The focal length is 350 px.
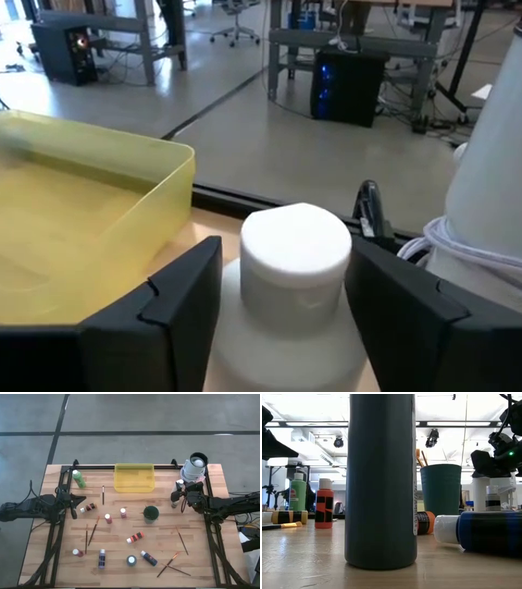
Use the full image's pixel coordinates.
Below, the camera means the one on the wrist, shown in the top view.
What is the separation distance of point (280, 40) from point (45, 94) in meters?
2.013

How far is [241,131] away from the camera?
2.430m

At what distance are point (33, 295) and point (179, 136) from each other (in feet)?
7.310

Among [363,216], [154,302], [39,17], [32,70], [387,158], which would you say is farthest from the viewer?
[32,70]

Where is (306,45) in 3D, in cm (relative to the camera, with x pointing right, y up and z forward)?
(34.0, 111.2, 260.1)

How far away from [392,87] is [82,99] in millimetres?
2489

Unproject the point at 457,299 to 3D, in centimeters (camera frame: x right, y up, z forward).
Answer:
(3.6, -1.9, 6.5)

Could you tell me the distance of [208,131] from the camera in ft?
7.926

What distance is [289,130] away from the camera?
246.8 cm

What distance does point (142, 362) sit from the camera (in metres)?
0.051

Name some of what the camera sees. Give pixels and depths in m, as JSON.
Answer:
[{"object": "white bottle", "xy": [293, 272], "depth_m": 0.079}]

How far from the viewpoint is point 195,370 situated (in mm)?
77

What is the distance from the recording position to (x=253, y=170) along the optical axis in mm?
2024

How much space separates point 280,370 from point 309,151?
7.166 ft

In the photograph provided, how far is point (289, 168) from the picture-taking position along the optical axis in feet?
6.719

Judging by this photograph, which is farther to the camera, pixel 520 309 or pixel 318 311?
pixel 520 309

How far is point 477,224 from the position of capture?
17.3cm

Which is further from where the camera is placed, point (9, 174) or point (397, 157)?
point (397, 157)
